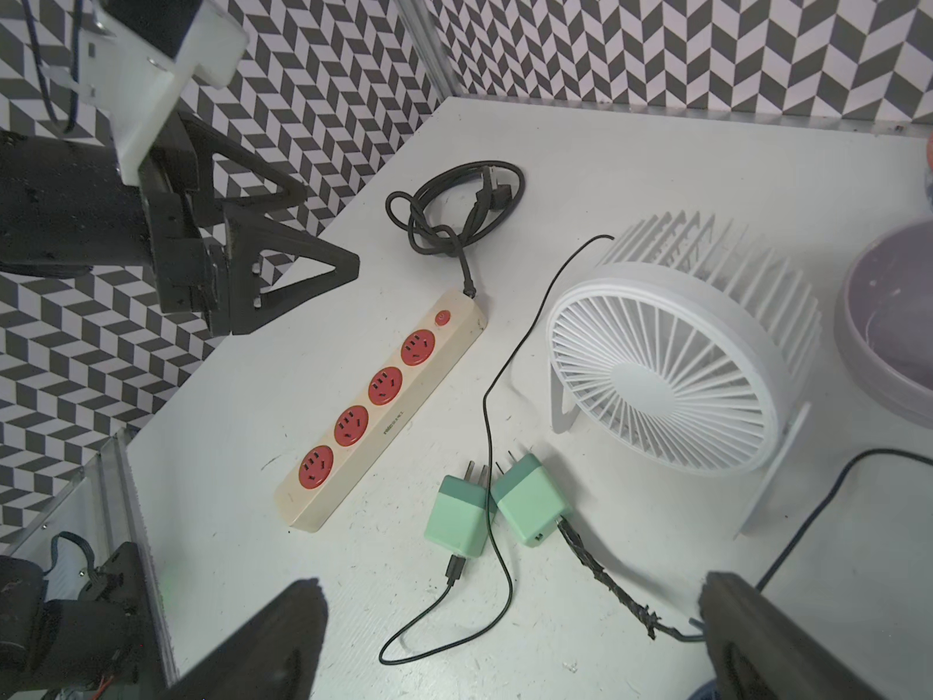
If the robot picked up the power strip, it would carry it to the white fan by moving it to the right in the frame.
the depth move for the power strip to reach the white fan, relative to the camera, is closer
